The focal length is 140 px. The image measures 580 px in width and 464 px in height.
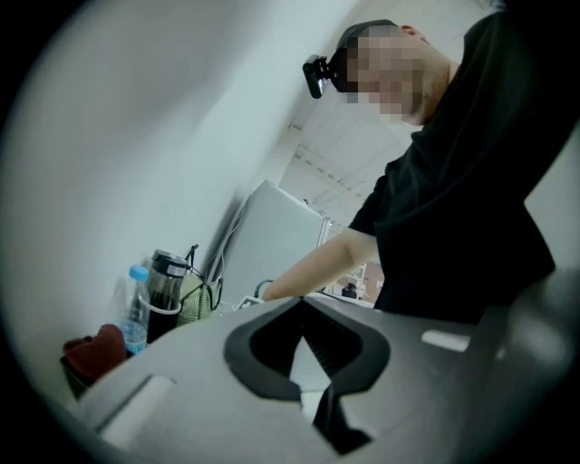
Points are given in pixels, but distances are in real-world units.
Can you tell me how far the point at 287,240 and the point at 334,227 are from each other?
388.3cm

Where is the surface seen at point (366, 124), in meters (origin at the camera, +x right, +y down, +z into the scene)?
(0.928, -1.323, 1.372)

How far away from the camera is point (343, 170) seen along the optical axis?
2.267m

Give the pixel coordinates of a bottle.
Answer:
(163, 289)

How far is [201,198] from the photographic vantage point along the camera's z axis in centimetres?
38.2

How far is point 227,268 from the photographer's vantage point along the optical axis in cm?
61.1

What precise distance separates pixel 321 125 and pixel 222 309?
7.368 feet

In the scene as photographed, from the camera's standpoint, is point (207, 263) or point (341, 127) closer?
point (207, 263)

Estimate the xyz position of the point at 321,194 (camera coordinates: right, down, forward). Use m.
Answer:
(0.643, -0.790, 3.121)

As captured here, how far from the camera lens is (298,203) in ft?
2.818

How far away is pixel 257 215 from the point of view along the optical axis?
711 mm

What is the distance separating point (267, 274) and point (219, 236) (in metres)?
0.382

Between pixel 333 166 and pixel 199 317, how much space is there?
2.577m

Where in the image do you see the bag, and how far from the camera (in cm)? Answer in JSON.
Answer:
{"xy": [190, 304], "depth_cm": 31.0}

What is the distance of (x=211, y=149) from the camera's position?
304 millimetres

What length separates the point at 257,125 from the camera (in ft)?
1.817

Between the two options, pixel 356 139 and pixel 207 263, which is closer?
pixel 207 263

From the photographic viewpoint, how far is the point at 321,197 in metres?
3.222

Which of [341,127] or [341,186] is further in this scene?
[341,186]
